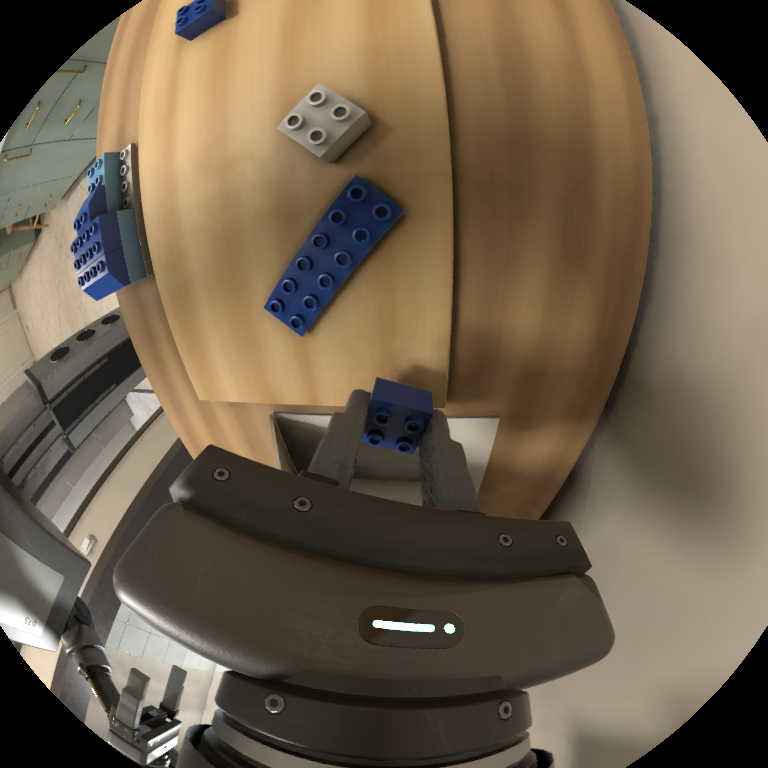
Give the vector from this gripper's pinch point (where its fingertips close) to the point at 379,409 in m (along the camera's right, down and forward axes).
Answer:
(-0.009, -0.005, -0.021)

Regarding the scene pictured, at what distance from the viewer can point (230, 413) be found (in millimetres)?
237

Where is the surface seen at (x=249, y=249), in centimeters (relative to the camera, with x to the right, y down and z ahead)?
(-8.2, -8.2, 13.9)

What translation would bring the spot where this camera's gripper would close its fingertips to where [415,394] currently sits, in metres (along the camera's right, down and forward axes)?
(0.010, -0.012, -0.010)

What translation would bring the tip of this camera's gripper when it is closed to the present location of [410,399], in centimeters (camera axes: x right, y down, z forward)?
(0.7, -0.9, -1.4)

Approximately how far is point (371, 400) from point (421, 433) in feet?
0.11

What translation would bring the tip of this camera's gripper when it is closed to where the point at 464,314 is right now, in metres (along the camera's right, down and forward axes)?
(0.044, -0.061, 0.011)

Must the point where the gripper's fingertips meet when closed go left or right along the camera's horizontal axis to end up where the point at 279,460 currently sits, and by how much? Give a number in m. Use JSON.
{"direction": "left", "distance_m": 0.080}

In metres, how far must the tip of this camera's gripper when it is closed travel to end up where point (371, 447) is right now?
0.09

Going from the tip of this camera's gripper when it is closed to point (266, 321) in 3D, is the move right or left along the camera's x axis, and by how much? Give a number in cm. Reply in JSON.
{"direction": "left", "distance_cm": 8.4}

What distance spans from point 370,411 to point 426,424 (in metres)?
0.03

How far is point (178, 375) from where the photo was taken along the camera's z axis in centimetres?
21.9

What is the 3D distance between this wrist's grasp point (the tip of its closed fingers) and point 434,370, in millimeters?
43

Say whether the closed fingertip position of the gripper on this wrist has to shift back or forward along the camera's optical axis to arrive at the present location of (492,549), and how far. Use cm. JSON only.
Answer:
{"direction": "back", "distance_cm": 9.8}

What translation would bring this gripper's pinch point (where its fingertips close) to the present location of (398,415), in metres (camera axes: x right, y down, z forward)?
(0.001, -0.002, -0.017)

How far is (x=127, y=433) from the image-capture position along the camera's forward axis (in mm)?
1697

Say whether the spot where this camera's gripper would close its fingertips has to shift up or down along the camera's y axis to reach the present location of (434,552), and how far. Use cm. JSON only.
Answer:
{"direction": "down", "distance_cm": 1.9}

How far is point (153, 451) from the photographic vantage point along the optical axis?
3.238 ft

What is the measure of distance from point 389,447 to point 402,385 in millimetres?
35

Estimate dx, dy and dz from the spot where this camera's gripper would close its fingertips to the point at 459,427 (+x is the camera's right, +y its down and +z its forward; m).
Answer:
(0.054, 0.017, 0.059)
